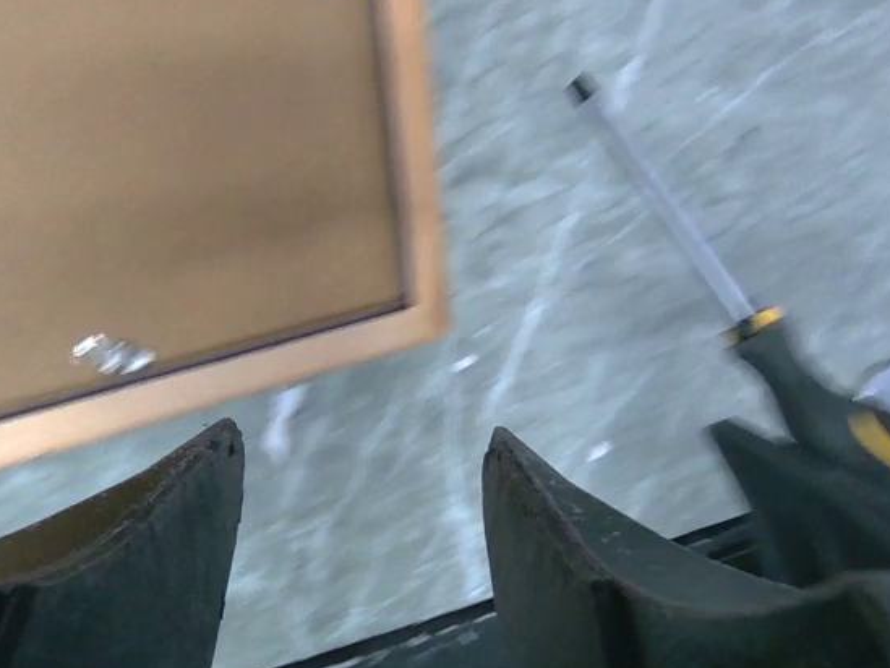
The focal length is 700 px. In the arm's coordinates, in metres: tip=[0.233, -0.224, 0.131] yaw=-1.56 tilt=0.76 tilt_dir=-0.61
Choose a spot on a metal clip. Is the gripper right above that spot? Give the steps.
Metal clip: pixel (114, 357)
Where the gripper would land: (220, 320)
Error right in the picture ≈ -0.036 m
Error up in the picture ≈ -0.009 m
Picture right, in the arm's axes = (cos(yaw), sin(yaw)) = (cos(-1.56), sin(-1.56)) = (0.011, -1.000)
Picture up, in the arm's axes = (-sin(yaw), cos(yaw)) = (1.000, 0.011)
Move = error right · picture right + error up · picture up = -0.036 · (0.011, -1.000) + (-0.009) · (1.000, 0.011) = (-0.009, 0.036) m
Goal = tip + move = (0.233, -0.224) + (-0.009, 0.036) = (0.224, -0.188) m
Distance to move = √((-0.009)² + 0.036²) = 0.037 m
Lined up (within 0.02 m)? 0.037 ≥ 0.02, so no
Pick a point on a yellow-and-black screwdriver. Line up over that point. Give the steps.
Yellow-and-black screwdriver: pixel (835, 427)
Where the gripper would land: (220, 320)
Error right in the picture ≈ 0.147 m
Error up in the picture ≈ -0.019 m
Picture right, in the arm's axes = (cos(yaw), sin(yaw)) = (cos(-1.56), sin(-1.56)) = (0.011, -1.000)
Picture up, in the arm's axes = (-sin(yaw), cos(yaw)) = (1.000, 0.011)
Move = error right · picture right + error up · picture up = 0.147 · (0.011, -1.000) + (-0.019) · (1.000, 0.011) = (-0.017, -0.147) m
Goal = tip + move = (0.233, -0.224) + (-0.017, -0.147) = (0.216, -0.371) m
Distance to move = √((-0.017)² + (-0.147)²) = 0.148 m
Already lined up (within 0.02 m)? 0.148 ≥ 0.02, so no
